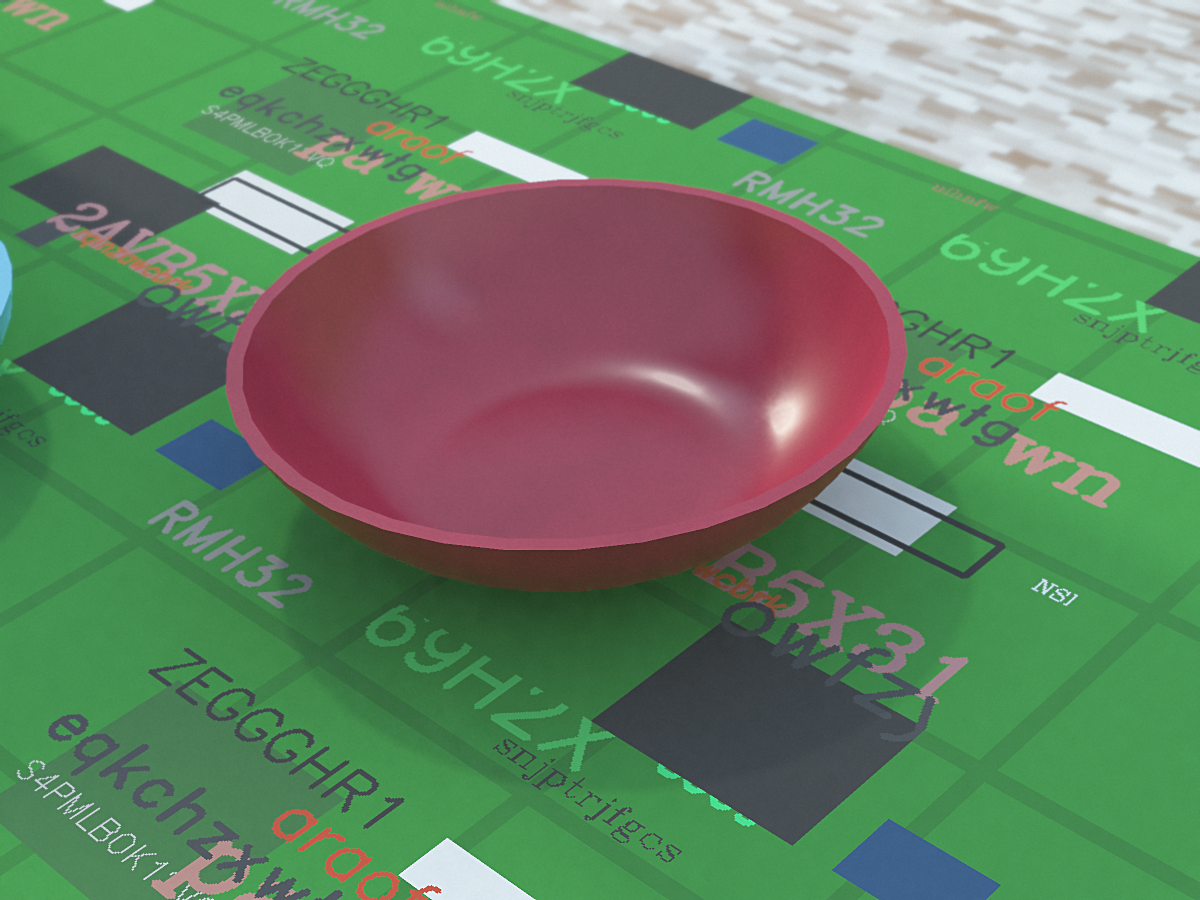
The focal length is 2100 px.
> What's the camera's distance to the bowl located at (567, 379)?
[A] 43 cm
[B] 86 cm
A
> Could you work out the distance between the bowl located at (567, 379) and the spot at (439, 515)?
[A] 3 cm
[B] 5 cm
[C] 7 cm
B
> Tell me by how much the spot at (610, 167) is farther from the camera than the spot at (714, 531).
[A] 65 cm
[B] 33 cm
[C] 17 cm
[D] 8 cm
C
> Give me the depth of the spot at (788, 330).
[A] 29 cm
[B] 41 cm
B
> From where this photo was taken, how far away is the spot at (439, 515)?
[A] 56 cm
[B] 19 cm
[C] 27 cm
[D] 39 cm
D
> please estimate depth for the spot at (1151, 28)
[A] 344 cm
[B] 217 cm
B
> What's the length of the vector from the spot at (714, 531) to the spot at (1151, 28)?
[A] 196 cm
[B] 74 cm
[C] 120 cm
A
